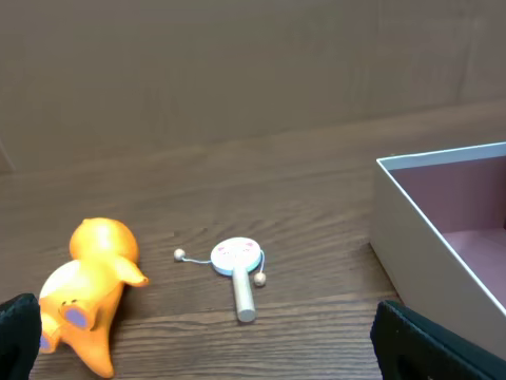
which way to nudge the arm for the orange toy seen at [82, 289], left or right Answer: left
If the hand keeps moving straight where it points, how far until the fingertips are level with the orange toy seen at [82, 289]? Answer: 12.0 centimetres
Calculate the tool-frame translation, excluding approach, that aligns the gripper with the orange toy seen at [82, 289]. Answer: left 9.2 centimetres, down 10.1 centimetres
